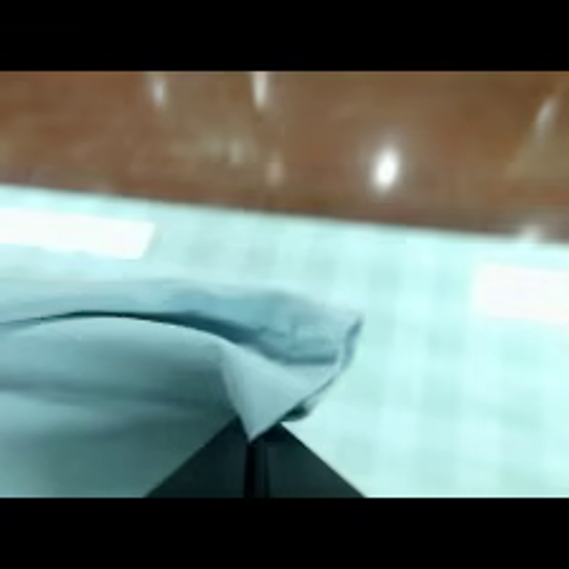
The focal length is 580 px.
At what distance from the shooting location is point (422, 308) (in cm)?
67.5

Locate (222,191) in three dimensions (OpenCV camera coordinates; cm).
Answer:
(-3.4, -17.0, 79.4)

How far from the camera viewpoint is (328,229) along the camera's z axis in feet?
2.465

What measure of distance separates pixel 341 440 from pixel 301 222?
298 mm

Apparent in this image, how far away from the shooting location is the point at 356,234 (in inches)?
29.22

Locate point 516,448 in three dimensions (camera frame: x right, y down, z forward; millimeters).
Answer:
(268, 131, 579)

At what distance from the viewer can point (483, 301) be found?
672 millimetres

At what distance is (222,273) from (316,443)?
0.249m

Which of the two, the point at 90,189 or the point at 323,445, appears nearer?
the point at 323,445

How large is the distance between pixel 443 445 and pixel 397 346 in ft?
0.393

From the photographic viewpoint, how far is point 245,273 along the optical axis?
2.403 feet

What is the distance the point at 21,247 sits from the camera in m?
0.791

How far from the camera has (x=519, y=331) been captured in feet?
2.101

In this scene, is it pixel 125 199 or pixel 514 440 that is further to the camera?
pixel 125 199

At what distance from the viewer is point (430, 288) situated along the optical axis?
0.690 meters

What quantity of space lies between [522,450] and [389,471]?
0.428ft

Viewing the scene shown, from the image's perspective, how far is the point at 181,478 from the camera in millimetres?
139

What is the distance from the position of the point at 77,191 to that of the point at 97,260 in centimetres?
13.6

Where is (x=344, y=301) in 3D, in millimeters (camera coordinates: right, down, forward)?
(116, -18, 693)

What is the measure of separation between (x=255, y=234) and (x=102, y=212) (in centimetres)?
22.0
